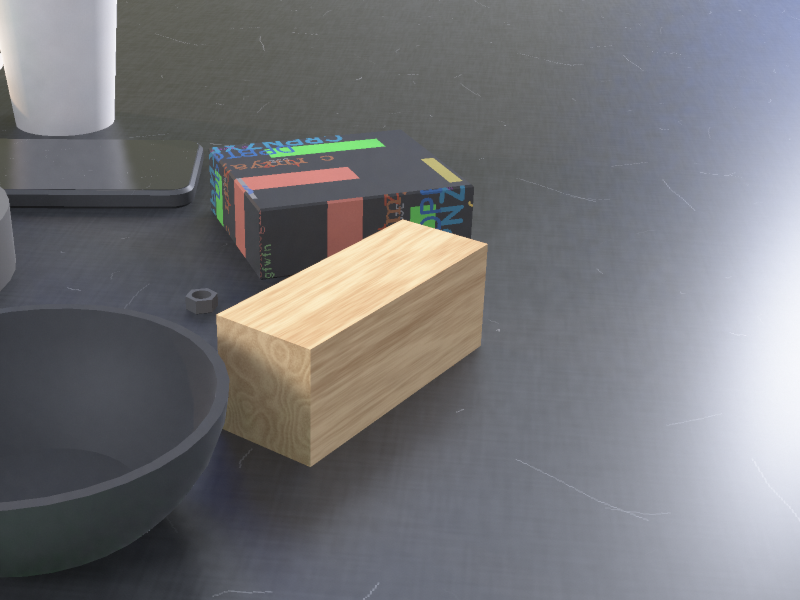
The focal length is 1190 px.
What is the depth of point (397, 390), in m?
0.36
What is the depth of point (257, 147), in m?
0.48
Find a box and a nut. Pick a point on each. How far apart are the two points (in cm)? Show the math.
Box: pixel (330, 195), depth ~ 43.7 cm
Nut: pixel (201, 301), depth ~ 40.7 cm
Gap across the image ~ 5.7 cm
Depth gap = 43.7 - 40.7 = 3.0 cm
Distance = sqrt(gap across the image**2 + depth gap**2) = sqrt(5.7**2 + 3.0**2) = 6.4 cm
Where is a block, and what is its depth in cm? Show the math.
Pixel: (350, 338)
Opposite edges: (318, 263), (392, 408)
Size in the image = sqrt((392 - 318)**2 + (408 - 263)**2) = 163 px
Actual size ~ 4.9 cm
Distance = focal length * actual size / size in the image = 1190 * 4.9 / 163 = 35.8 cm
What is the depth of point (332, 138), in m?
0.50
